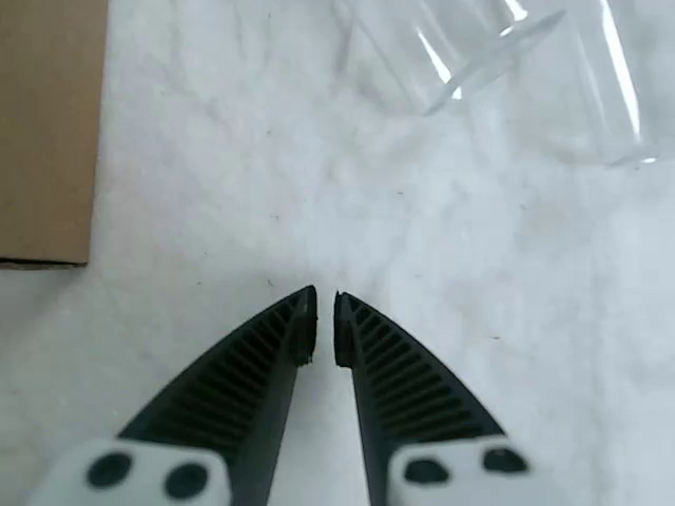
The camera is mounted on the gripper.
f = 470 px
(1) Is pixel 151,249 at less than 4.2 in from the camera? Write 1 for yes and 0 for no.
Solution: 0
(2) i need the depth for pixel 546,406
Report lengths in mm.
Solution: Around 180 mm.
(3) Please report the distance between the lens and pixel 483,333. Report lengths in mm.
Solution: Around 182 mm.
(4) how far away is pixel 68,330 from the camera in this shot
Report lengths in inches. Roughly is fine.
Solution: Around 7 in.
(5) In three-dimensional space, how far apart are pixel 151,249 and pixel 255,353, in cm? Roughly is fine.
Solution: Around 8 cm.
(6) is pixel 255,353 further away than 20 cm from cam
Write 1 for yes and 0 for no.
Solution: 0
